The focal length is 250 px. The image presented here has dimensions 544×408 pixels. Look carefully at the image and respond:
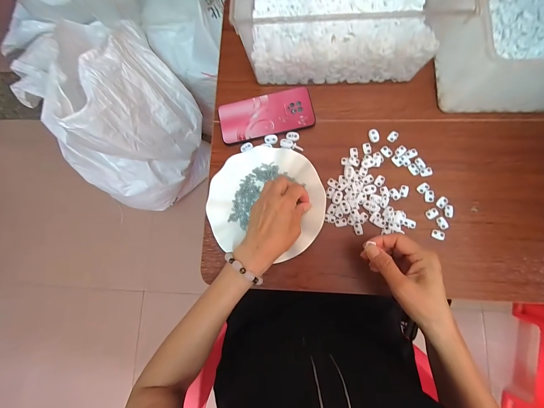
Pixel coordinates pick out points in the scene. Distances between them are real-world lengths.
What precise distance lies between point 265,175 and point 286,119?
0.106 metres

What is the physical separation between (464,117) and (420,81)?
0.095 m

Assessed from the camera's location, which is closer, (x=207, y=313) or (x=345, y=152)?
(x=207, y=313)

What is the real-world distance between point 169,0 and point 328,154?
0.685 m

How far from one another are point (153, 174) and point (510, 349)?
4.014 ft

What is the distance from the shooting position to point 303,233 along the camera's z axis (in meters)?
0.380

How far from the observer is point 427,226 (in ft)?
1.270

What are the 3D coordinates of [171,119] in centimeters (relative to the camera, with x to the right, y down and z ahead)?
(-25.6, -21.6, 62.6)

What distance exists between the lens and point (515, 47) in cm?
40.2

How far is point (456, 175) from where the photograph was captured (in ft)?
1.311

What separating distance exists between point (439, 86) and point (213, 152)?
1.313 ft

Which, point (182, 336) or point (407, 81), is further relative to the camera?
point (407, 81)

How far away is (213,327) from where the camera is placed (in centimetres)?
32.8

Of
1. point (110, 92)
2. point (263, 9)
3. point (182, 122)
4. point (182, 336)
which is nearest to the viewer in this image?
point (182, 336)

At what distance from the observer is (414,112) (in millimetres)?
422

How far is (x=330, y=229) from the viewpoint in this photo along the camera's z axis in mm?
400

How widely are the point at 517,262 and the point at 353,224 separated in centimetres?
24.7

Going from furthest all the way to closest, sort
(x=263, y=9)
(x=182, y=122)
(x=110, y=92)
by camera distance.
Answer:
1. (x=182, y=122)
2. (x=110, y=92)
3. (x=263, y=9)

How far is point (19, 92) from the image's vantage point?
2.244 feet

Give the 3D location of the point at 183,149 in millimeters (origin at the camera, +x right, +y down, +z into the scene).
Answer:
(-252, -155, 703)

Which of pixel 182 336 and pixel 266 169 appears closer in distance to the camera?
pixel 182 336

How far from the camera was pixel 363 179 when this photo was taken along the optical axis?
40.7 cm

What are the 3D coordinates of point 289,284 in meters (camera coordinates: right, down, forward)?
(0.029, 0.130, 0.400)
